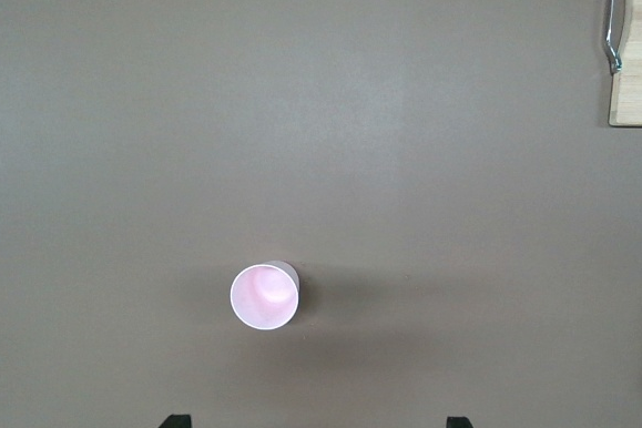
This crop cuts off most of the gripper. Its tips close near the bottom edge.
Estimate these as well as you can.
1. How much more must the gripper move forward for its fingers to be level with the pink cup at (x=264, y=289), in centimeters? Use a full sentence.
Counting only the direction the gripper points, the pink cup at (x=264, y=289) is ahead of the jaw tips by 39.7 centimeters.
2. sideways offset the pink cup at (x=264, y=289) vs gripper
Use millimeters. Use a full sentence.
Centering the tool tip on the pink cup at (x=264, y=289) calls for a sideways translation of 99 millimeters to the left.
